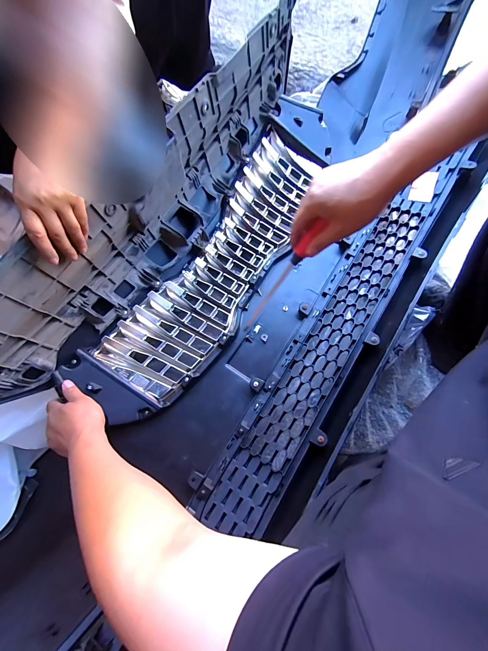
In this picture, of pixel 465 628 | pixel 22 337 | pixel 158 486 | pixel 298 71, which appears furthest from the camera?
pixel 298 71

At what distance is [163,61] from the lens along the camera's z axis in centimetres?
57.9

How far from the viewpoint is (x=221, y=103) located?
1.753 ft

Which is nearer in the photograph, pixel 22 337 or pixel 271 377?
pixel 22 337

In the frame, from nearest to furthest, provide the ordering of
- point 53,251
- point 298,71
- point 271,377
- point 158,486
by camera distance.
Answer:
point 158,486, point 53,251, point 271,377, point 298,71

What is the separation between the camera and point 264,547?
203 mm

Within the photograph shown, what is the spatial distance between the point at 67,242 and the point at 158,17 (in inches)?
18.59

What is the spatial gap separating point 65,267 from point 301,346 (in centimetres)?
44.6

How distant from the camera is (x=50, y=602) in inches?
16.55

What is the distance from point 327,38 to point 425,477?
1.18 meters

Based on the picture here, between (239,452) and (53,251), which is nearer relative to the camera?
(53,251)

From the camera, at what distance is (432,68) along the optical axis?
2.122 ft

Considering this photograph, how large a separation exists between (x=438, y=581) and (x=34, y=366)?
22.30 inches

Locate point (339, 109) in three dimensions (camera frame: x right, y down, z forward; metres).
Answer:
(0.239, -0.537, 0.679)

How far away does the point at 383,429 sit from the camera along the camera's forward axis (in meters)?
0.58

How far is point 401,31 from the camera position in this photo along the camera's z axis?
2.138ft

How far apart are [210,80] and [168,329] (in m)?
0.47

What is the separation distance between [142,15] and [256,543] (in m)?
0.82

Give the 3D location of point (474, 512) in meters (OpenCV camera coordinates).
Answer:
(0.116, 0.095, 0.138)

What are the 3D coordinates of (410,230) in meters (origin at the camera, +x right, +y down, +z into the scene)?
(0.366, -0.208, 0.600)

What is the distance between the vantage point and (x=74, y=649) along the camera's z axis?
1.141 feet

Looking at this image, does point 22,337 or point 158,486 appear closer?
point 158,486

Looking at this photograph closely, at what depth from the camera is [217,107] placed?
1.735 feet
